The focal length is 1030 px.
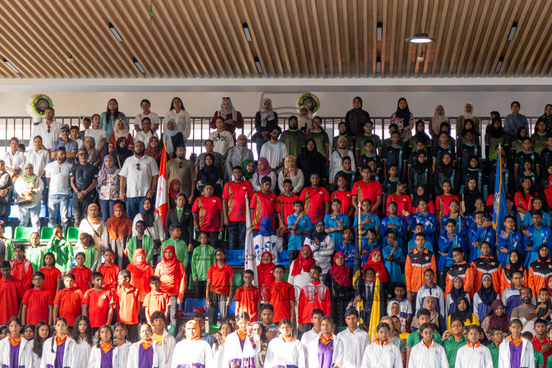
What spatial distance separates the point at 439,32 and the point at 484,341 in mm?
6056

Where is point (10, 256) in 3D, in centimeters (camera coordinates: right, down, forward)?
(-416, 113, 1629)

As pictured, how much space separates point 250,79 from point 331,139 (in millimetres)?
3905

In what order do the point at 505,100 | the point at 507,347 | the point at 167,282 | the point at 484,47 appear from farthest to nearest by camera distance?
the point at 505,100
the point at 484,47
the point at 167,282
the point at 507,347

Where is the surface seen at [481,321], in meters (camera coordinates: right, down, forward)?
(2.86, 1.92, 14.30)

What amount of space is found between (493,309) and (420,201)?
10.5 ft

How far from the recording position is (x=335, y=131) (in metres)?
23.6

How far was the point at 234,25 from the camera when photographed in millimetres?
16896

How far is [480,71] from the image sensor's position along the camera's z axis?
19.4 m

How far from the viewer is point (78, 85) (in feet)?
66.4

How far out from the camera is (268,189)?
16.5 meters

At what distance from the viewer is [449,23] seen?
16615 mm

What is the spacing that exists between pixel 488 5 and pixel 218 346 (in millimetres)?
6685

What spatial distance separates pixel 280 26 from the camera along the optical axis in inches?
671

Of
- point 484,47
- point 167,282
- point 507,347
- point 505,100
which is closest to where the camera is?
point 507,347

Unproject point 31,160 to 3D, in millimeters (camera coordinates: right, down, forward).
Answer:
(-4379, -414, 18592)

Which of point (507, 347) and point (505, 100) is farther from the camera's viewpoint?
point (505, 100)

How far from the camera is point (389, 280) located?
15.6m

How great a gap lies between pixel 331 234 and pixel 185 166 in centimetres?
329

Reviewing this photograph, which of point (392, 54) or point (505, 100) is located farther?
point (505, 100)

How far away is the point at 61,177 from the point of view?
17.7m

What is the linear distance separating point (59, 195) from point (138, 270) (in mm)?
3056

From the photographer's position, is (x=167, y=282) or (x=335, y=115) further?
(x=335, y=115)
